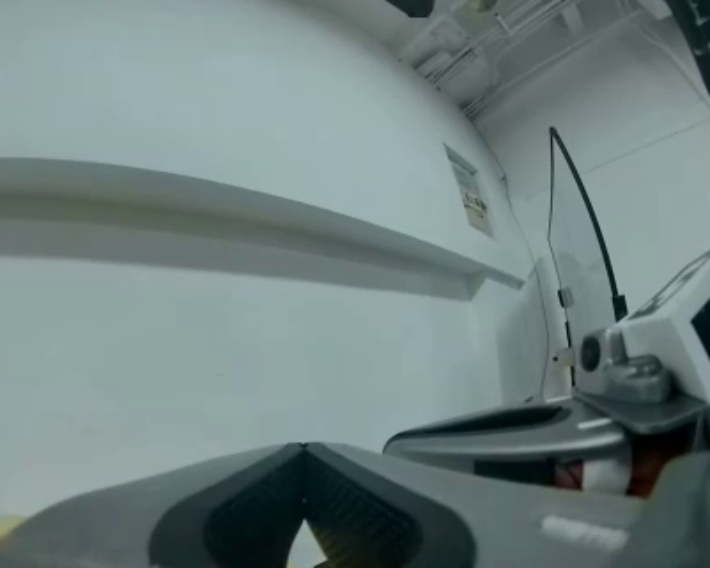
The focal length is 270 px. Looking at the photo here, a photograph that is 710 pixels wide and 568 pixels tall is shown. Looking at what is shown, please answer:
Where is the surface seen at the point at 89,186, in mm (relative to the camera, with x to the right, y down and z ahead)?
(-560, -232, 390)

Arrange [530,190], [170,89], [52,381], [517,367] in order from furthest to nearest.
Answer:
[530,190]
[517,367]
[170,89]
[52,381]

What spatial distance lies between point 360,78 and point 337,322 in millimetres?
1132

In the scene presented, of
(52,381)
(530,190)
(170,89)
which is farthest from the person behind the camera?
(530,190)

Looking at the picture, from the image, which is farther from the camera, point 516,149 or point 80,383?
point 516,149

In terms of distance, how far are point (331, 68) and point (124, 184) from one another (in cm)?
99.9

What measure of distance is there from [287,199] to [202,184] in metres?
0.204

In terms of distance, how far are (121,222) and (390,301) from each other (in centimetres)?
87.8

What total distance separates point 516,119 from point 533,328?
1.570 metres

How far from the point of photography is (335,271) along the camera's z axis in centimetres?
86.2

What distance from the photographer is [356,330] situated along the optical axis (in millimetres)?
854

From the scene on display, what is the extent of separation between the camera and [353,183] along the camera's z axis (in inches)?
31.87

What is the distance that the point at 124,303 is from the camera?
44.1 centimetres

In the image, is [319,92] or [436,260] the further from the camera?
[436,260]

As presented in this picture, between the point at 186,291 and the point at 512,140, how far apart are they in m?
2.424

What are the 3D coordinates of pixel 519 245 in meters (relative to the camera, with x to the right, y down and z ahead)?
(1.202, -0.290, 1.887)

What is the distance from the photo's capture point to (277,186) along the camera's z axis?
0.616 m

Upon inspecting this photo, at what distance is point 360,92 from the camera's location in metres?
1.063

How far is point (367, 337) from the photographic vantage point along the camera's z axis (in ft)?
2.874

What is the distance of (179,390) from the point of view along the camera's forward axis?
1.548 feet

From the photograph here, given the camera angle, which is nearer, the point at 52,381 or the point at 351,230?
the point at 52,381

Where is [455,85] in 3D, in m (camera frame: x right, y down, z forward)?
(0.854, -1.552, 1.889)

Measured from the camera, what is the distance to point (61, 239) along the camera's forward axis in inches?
14.55
